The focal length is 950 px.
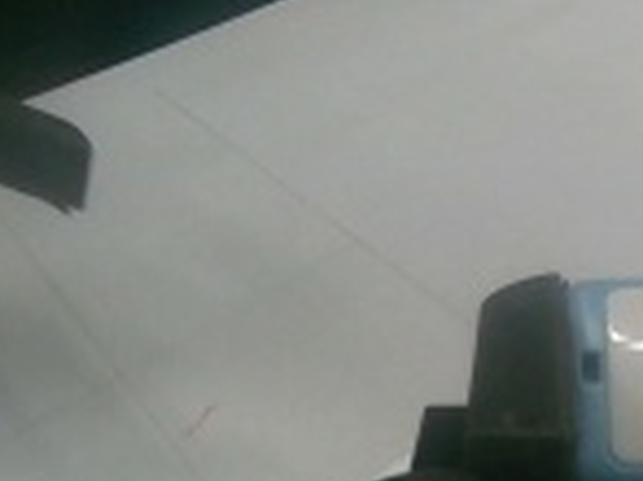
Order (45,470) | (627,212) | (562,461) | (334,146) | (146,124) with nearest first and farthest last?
(562,461), (45,470), (627,212), (334,146), (146,124)

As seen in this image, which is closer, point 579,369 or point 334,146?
point 579,369

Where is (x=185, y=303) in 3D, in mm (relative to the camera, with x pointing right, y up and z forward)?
(-44, -22, 347)

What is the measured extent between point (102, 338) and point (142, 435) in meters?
0.06

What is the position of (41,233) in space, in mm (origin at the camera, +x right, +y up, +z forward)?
(-107, 2, 414)

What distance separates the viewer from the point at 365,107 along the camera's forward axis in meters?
0.43

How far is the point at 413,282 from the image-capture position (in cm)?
32.2

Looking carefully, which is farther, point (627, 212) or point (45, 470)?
point (627, 212)

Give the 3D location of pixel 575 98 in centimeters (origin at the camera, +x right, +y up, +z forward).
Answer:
(10.7, 6.1, 39.3)

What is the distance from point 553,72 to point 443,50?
65mm

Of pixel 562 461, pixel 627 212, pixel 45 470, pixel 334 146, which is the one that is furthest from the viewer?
pixel 334 146

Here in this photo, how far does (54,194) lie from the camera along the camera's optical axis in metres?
0.29

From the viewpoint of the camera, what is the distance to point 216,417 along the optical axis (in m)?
0.29

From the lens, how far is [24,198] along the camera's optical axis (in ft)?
1.45

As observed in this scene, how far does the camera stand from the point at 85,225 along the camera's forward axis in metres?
0.41

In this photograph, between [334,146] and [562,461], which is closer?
[562,461]

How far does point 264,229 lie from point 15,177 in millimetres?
108

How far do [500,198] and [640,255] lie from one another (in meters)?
0.07

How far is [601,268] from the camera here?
0.30 meters

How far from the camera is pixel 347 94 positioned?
448mm

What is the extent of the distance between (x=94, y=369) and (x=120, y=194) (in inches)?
4.32

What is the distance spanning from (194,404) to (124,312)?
0.209 feet

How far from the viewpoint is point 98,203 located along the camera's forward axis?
1.387 ft
